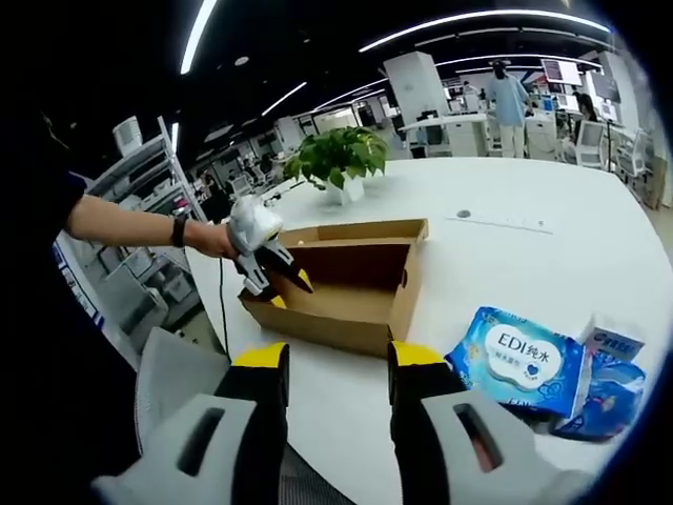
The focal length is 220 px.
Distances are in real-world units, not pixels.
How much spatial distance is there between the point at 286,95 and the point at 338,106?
149.4 cm

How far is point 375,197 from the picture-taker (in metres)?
0.793

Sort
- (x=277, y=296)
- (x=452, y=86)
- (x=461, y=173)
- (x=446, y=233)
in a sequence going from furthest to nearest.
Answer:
1. (x=452, y=86)
2. (x=461, y=173)
3. (x=446, y=233)
4. (x=277, y=296)

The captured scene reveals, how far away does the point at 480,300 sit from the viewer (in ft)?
0.951

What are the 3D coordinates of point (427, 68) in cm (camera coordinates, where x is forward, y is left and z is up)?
(343.5, -201.8, 404.7)

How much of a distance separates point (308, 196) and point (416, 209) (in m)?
0.682

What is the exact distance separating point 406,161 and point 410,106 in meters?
4.442

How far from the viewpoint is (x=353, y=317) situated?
35.9 centimetres

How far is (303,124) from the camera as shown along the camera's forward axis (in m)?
5.519

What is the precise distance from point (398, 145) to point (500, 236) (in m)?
4.874

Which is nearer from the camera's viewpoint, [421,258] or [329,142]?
[421,258]

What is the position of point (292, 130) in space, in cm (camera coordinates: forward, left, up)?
(554.5, 125.4, 333.6)

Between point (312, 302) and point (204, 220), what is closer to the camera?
point (312, 302)

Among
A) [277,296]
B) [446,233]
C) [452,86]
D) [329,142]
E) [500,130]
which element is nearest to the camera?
[277,296]

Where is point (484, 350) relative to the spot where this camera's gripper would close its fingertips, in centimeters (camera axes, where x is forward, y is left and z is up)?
(6.2, -15.3, -5.8)

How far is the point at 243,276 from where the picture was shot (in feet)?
2.122

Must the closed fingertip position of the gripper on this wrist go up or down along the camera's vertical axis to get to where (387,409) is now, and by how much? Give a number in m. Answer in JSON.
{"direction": "down", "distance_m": 0.140}

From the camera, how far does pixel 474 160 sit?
0.802 meters

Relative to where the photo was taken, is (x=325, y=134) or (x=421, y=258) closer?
(x=421, y=258)

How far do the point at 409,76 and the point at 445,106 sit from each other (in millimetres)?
1082

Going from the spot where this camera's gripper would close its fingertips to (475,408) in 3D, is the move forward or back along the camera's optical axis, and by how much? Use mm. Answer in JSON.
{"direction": "back", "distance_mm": 81}

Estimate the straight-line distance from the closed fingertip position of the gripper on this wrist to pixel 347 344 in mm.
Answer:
186

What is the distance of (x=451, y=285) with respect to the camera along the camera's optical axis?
0.340 metres

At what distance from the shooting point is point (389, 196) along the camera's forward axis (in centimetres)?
75.8

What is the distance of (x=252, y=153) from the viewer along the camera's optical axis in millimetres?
5481

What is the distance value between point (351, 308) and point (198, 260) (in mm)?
975

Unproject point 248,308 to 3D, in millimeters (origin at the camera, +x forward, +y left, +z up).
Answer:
(390, 169, -113)
